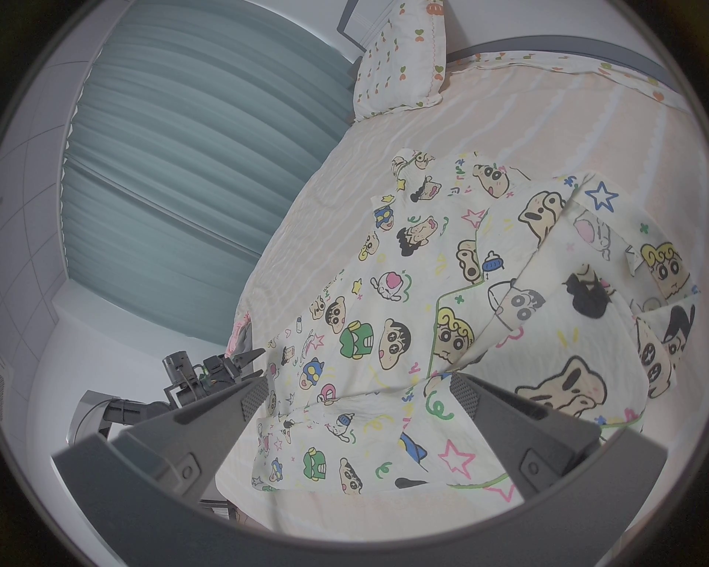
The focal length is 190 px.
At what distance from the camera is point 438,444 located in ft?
0.315

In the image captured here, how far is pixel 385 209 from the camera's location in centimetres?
29.7

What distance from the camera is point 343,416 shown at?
0.536 feet

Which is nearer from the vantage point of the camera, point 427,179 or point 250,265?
point 427,179

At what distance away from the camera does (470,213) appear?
0.179 metres

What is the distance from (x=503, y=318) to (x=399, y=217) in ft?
0.651

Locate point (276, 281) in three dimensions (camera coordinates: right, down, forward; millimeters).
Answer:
(-295, -7, 700)

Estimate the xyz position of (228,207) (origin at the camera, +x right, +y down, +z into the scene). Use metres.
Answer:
(-1.007, -0.614, 1.305)

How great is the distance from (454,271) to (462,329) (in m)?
0.056

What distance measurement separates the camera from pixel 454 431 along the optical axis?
0.095 m

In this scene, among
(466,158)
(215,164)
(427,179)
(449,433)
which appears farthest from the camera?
(215,164)

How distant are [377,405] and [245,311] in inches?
43.36

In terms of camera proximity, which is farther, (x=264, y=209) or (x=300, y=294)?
(x=264, y=209)

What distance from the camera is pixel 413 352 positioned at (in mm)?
176

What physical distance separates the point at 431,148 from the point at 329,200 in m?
0.378

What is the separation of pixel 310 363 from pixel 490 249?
29.5cm

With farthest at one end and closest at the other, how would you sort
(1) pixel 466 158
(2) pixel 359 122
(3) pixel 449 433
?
(2) pixel 359 122, (1) pixel 466 158, (3) pixel 449 433

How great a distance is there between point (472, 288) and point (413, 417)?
11.7cm

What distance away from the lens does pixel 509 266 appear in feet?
0.425

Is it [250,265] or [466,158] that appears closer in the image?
[466,158]

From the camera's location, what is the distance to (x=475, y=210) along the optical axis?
178 mm

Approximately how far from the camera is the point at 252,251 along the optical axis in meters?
1.596

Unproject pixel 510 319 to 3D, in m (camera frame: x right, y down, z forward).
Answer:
(0.114, 0.026, 0.114)
